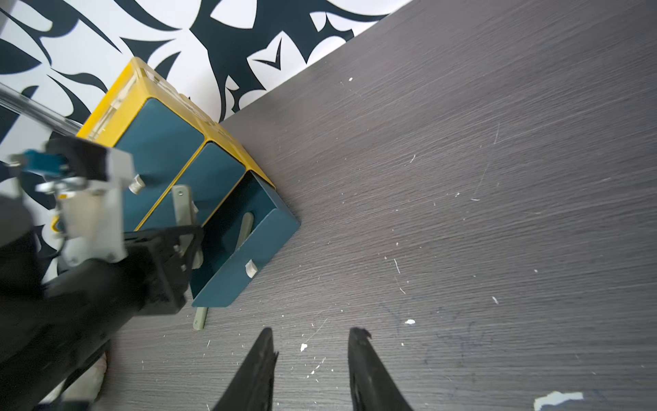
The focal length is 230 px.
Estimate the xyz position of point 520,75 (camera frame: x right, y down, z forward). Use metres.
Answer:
(0.248, -0.149, 0.278)

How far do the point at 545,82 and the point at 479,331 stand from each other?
26.9 cm

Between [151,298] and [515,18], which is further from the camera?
[515,18]

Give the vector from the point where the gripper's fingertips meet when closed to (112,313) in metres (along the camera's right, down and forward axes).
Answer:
(-0.149, 0.021, 0.071)

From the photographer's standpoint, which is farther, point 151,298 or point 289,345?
point 289,345

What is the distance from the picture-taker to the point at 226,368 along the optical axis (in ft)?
1.15

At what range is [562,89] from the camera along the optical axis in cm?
25.0

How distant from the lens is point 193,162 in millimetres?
307

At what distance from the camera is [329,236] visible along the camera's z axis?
1.111 ft

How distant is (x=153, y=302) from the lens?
0.643 ft

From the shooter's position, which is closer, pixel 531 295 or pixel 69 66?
pixel 531 295

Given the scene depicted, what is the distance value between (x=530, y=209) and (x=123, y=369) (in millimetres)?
745

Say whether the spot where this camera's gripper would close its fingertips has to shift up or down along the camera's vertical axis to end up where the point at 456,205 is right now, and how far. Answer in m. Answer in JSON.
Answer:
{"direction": "up", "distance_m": 0.053}

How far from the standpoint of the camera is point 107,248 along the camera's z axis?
0.19 metres

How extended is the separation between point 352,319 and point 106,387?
1.945 feet

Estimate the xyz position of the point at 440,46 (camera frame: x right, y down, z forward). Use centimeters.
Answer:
(19.2, -23.2, 35.7)

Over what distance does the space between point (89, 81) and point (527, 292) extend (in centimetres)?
90.6

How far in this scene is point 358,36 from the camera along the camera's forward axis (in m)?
0.47

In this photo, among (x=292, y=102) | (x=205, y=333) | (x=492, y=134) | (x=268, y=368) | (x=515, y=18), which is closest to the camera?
(x=268, y=368)

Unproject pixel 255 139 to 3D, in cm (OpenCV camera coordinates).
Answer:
(-14.2, -14.6, 53.3)

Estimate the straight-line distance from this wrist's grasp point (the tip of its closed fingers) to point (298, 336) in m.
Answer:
0.24

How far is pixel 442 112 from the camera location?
314mm

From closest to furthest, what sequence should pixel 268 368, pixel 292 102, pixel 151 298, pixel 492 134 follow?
pixel 268 368 < pixel 151 298 < pixel 492 134 < pixel 292 102

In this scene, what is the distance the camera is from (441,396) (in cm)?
21.3

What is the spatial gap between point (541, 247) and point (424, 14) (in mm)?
395

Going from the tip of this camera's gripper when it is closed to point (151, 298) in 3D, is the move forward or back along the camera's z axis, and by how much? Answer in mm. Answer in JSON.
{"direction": "forward", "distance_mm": 100}

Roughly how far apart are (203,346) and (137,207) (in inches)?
9.50
